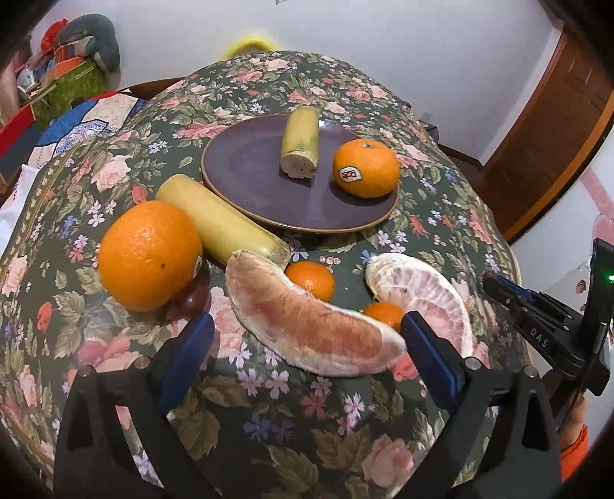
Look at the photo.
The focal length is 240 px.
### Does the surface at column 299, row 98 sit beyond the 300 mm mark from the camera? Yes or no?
Yes.

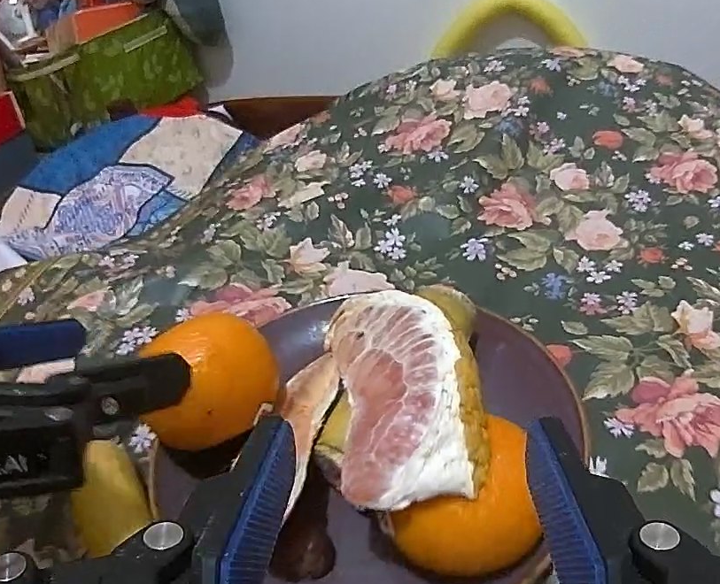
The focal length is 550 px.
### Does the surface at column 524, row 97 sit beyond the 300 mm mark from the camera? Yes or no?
Yes.

